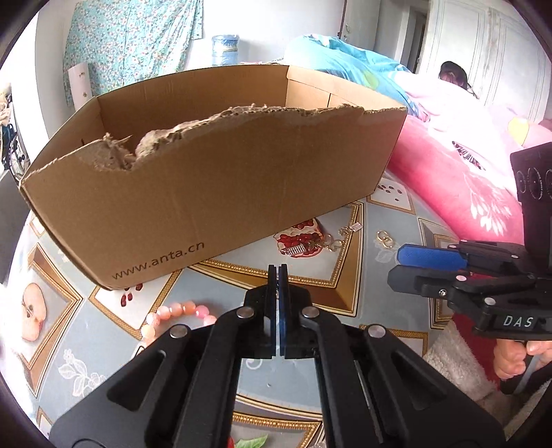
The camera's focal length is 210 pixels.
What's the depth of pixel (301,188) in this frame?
0.160 meters

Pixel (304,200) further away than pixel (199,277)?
Yes

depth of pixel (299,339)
0.071 meters

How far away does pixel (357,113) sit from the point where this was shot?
0.130 meters

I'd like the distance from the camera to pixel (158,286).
0.139 meters

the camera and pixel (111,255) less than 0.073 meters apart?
No

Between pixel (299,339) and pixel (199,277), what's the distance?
0.104 meters

